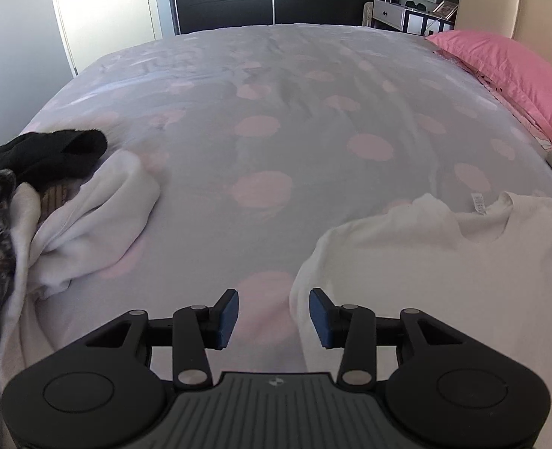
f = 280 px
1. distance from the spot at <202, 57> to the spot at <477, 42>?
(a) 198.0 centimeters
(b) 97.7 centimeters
(b)
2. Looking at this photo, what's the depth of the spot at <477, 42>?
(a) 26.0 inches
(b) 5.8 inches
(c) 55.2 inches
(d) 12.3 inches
(a)
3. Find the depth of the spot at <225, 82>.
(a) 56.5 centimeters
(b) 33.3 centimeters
(a)
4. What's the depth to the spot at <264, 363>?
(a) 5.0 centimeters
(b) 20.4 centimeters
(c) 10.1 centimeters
(b)
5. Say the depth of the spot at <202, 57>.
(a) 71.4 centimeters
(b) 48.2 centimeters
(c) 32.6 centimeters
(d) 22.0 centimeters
(a)
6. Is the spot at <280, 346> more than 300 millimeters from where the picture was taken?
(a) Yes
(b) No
(b)
